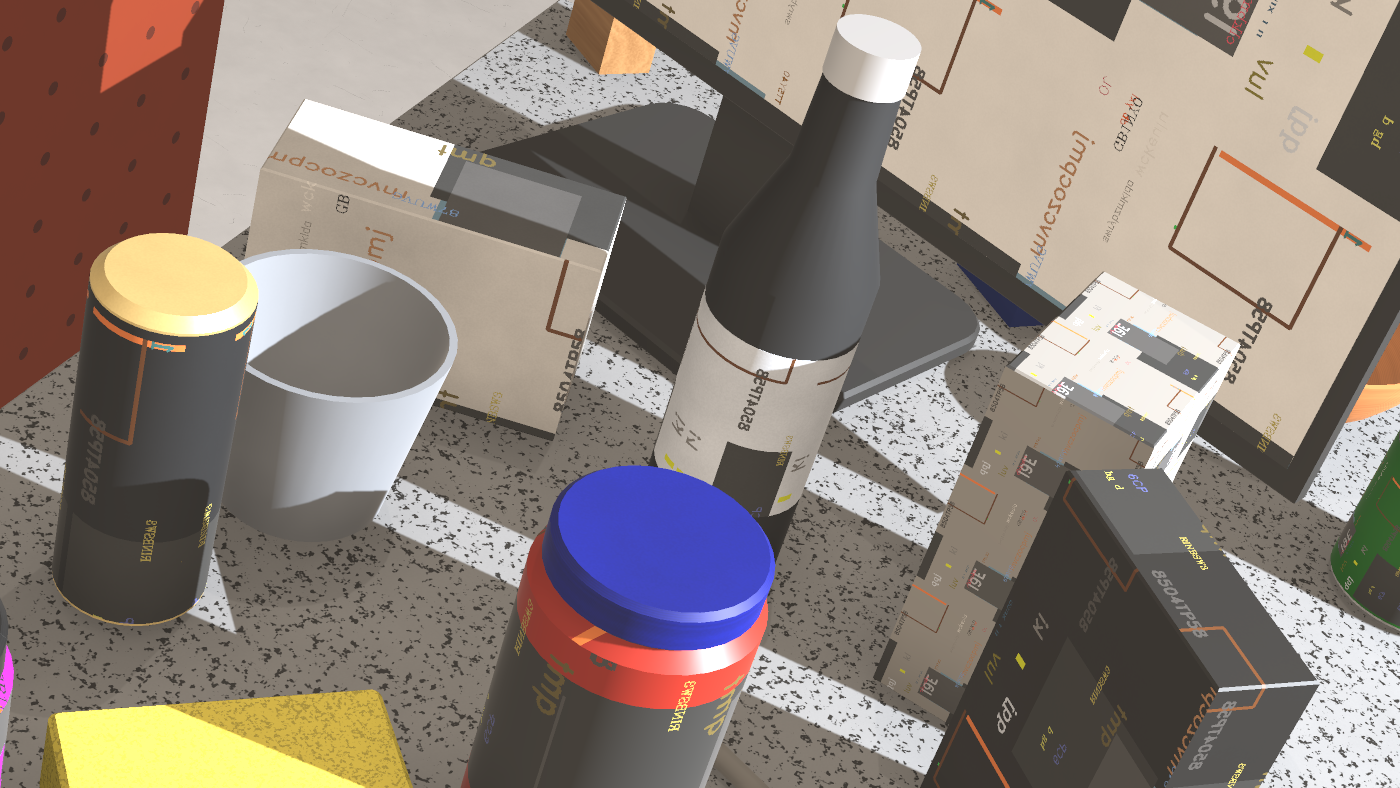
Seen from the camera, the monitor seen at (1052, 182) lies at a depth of 92.0 cm.
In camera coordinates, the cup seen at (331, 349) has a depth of 87.0 cm.
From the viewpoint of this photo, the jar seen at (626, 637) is 64.4 cm away.
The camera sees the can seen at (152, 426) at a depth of 72.5 cm.
